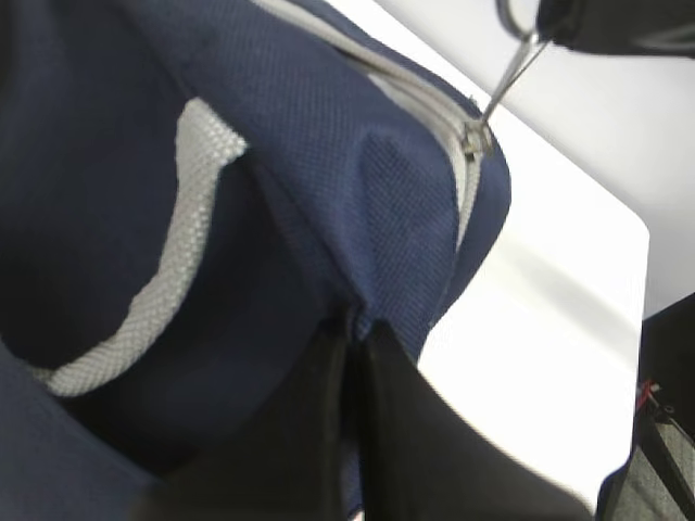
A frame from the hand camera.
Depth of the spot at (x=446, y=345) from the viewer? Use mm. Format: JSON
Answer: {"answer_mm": 421}
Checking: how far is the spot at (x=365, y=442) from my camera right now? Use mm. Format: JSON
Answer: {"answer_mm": 99}
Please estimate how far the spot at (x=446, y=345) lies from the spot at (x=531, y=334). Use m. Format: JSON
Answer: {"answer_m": 0.099}
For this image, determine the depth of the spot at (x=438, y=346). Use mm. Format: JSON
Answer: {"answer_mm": 416}
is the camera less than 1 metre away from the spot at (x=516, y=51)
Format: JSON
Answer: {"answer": true}
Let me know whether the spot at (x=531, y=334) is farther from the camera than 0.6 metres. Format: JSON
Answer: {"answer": false}
